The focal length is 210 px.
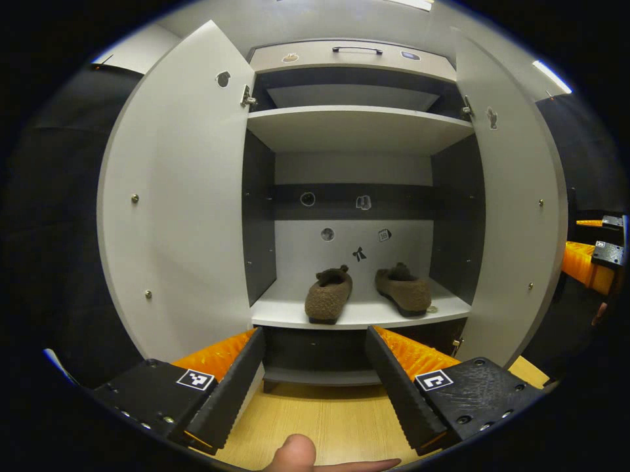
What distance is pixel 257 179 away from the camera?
489 millimetres

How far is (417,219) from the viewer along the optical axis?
599 mm

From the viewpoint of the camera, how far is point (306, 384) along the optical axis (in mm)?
484

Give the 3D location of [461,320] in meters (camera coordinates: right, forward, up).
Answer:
(0.361, 0.389, -0.241)

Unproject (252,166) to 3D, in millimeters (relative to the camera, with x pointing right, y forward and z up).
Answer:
(-146, 452, 185)

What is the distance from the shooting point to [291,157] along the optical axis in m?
0.616

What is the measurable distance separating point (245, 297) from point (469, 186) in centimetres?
57.8

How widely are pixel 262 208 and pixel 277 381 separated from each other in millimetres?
588

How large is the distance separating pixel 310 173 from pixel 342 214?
0.174 meters

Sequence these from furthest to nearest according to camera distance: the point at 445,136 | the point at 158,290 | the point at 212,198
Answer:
the point at 445,136, the point at 212,198, the point at 158,290

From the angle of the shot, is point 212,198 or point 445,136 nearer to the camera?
point 212,198

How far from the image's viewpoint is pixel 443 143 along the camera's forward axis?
1.436 ft

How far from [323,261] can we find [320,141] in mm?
411

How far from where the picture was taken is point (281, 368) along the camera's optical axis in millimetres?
545

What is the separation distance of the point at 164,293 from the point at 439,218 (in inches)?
26.58

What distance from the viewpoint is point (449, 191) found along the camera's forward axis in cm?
48.3

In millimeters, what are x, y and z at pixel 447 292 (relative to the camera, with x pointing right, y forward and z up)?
(374, 488, -182)

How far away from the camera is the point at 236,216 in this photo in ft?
1.214

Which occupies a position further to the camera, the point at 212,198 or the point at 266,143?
the point at 266,143

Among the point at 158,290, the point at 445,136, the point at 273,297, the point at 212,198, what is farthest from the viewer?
the point at 273,297

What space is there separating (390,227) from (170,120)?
0.619m

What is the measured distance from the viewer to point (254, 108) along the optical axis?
0.381 metres
